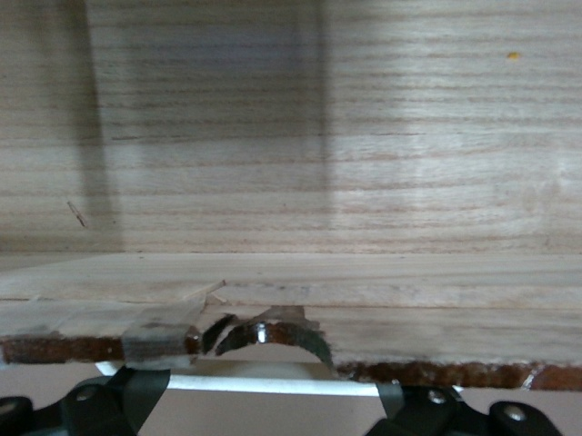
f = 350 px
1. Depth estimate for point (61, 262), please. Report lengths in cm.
17.1
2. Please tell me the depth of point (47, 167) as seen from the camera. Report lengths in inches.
6.9
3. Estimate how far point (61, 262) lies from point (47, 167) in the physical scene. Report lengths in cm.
4.9
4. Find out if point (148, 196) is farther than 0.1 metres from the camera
yes
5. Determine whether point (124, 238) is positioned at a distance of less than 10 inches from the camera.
yes
